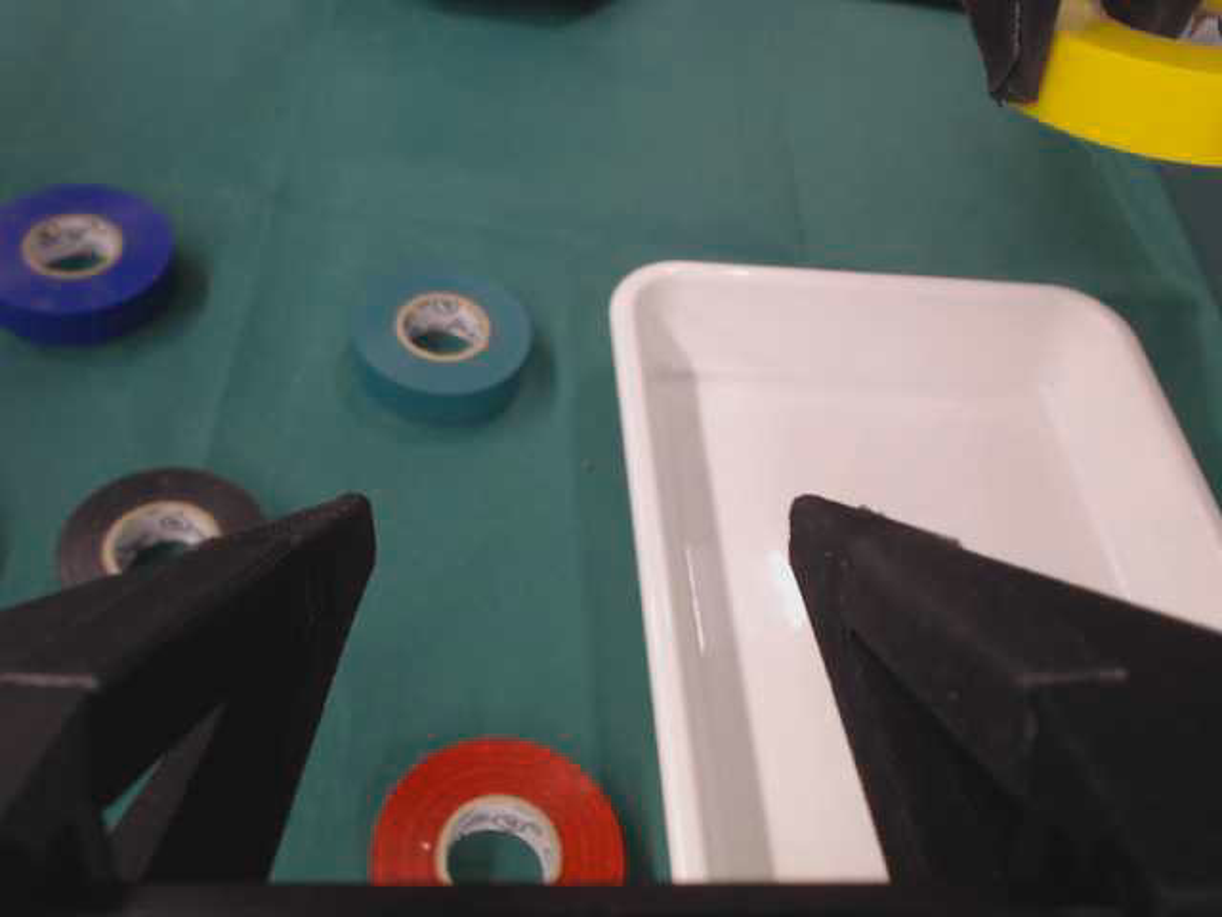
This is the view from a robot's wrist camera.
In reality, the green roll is 6.5 cm wide.
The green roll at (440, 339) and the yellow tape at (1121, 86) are 26.7 cm apart.
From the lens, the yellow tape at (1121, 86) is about 31.1 cm away.
